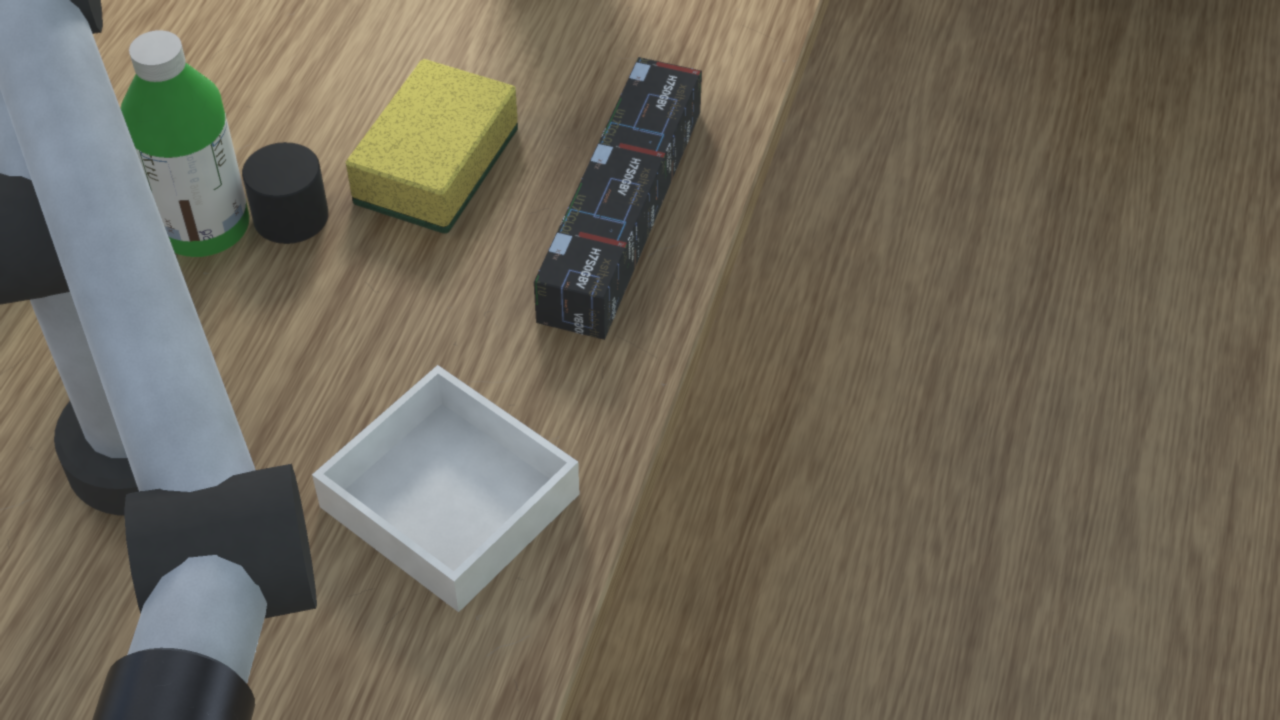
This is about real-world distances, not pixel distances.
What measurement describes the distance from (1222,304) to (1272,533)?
1.024 ft

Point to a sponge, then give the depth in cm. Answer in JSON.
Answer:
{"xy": [433, 146], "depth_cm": 114.5}

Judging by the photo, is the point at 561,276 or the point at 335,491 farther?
the point at 561,276

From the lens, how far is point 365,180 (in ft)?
3.742

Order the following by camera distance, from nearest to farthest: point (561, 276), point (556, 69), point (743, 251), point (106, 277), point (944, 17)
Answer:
1. point (106, 277)
2. point (561, 276)
3. point (556, 69)
4. point (743, 251)
5. point (944, 17)

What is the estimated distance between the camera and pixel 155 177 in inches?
42.64

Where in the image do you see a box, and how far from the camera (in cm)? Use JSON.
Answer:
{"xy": [618, 199], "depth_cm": 111.5}

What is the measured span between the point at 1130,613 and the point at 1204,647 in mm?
77

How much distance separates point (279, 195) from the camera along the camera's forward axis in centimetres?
110.9

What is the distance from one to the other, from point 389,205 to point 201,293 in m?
0.132

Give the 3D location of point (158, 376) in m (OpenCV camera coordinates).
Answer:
(-0.212, 0.007, 0.784)

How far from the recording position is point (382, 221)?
3.796ft

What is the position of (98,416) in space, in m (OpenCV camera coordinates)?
(-0.294, 0.031, 0.965)

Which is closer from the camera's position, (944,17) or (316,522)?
(316,522)

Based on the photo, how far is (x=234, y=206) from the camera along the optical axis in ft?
3.691

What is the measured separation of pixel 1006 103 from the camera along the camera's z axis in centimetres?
224.8

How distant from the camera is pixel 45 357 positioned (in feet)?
3.559

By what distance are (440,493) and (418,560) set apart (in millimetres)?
64

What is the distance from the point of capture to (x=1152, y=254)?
208.9cm
